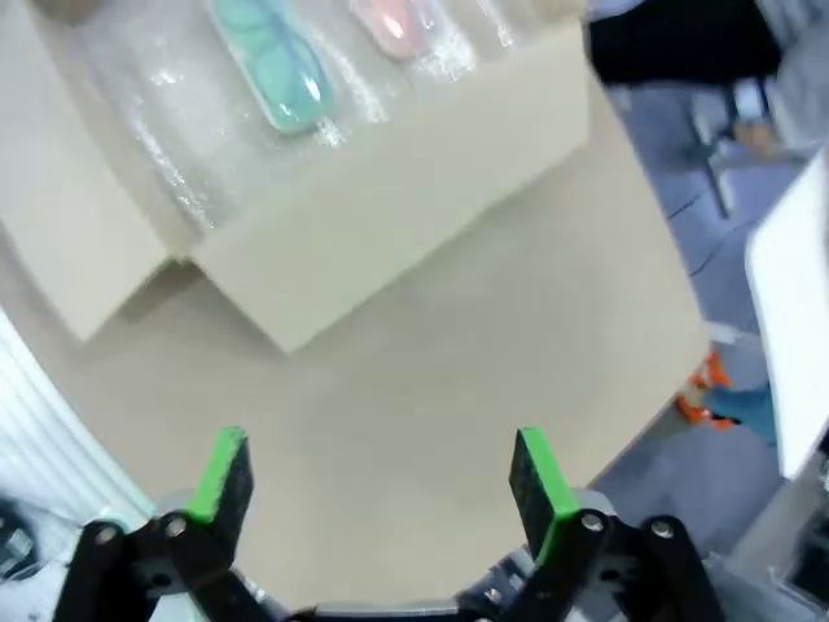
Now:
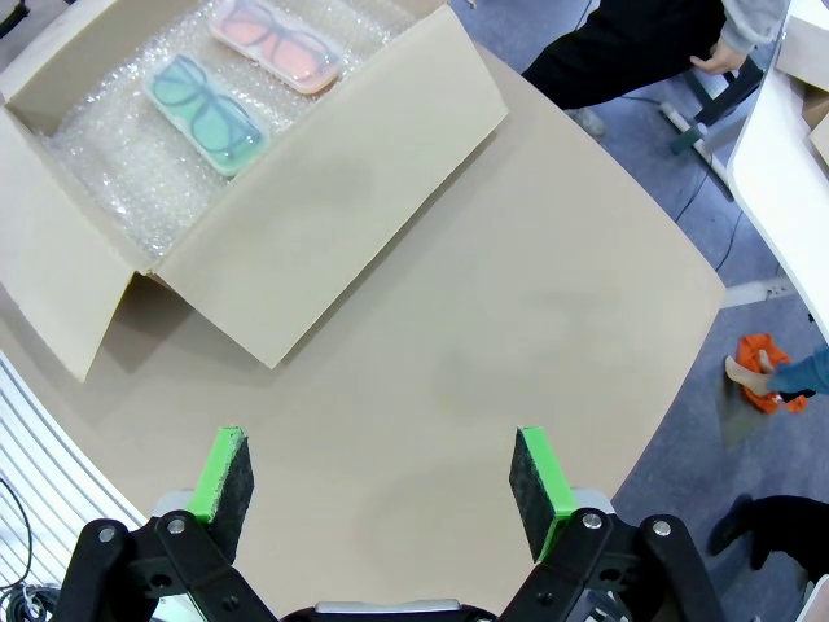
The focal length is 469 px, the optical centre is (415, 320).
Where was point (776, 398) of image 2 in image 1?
[704, 412]
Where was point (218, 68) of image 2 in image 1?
out of view
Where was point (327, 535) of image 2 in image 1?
[307, 509]
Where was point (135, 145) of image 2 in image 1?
[177, 61]
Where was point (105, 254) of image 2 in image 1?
[138, 228]
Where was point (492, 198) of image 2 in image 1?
[544, 222]
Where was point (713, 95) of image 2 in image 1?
[742, 116]
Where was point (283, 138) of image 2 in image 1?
[372, 133]
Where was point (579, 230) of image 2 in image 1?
[610, 272]
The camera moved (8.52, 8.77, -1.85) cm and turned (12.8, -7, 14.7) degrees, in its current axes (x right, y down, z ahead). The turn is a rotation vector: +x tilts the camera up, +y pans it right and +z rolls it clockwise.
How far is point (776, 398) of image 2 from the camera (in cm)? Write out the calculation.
Match in image 1: (704, 412)
Lens distortion: too large to triangulate
Estimated depth ≈ 150.9 cm
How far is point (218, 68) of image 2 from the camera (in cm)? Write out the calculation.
Match in image 1: out of view, so can't triangulate
Estimated depth ≈ 40.6 cm
